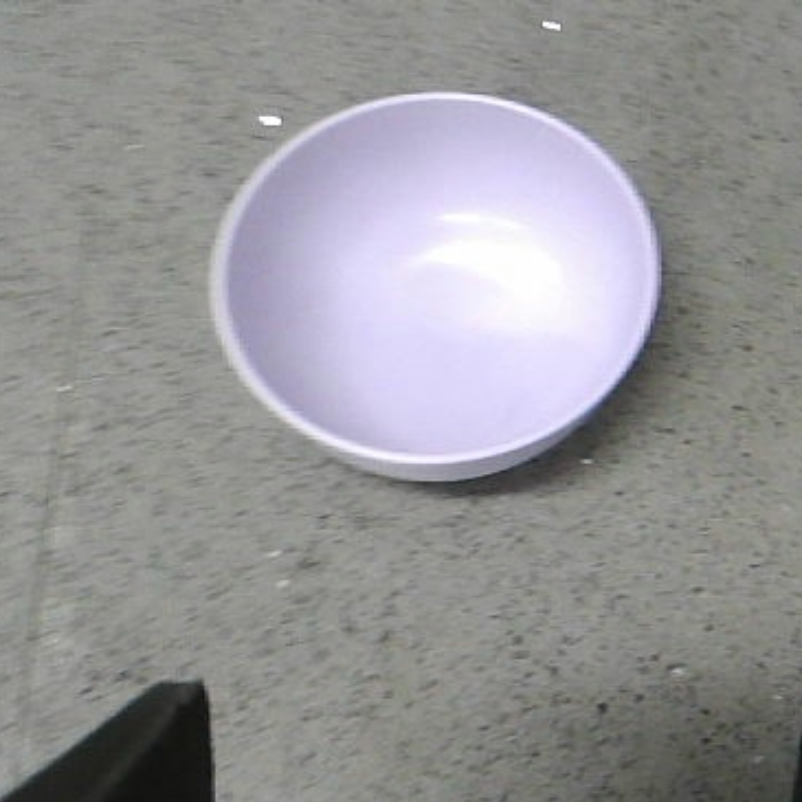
Q: Give the vertical distance between the gripper's pointing direction and the bowl at (438,264) in the hand-mounted camera view. In inches, please.
A: 0.3 in up
Q: Would a 5.5 in advance of the TCP along its approach vector fall short of the bowl at (438,264)? Write 1 for yes and 0 for no.
A: 1
Q: Operator check: the bowl at (438,264) left or right of TCP?
A: Left
